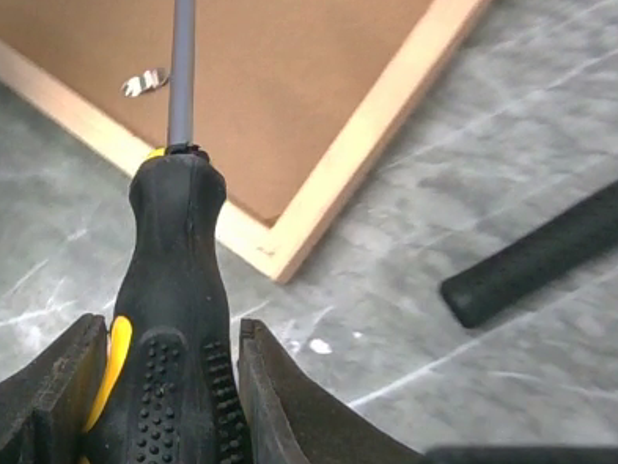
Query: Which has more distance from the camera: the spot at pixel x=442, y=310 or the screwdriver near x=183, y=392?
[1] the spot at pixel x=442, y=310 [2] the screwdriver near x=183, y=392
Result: [1]
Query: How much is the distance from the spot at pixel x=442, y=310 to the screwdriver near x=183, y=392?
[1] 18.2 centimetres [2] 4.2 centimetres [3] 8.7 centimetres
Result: [1]
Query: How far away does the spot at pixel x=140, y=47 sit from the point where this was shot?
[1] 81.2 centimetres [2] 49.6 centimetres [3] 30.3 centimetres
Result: [3]
